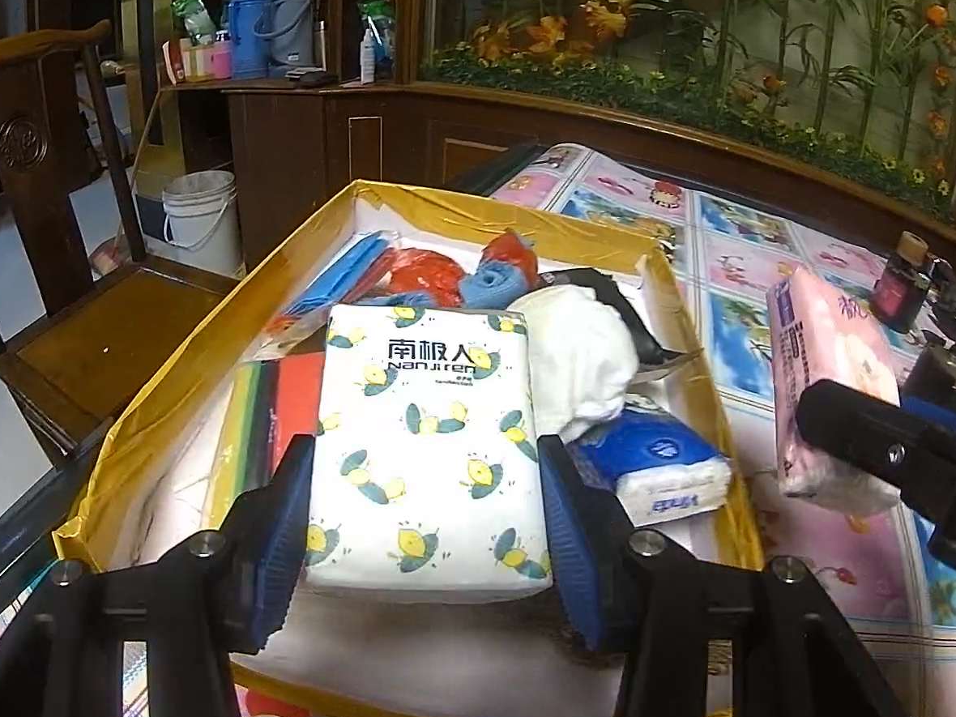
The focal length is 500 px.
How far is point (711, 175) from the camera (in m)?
1.142
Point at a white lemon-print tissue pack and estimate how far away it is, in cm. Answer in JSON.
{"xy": [427, 492], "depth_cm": 10.2}
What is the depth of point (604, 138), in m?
1.232
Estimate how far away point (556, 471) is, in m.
0.103
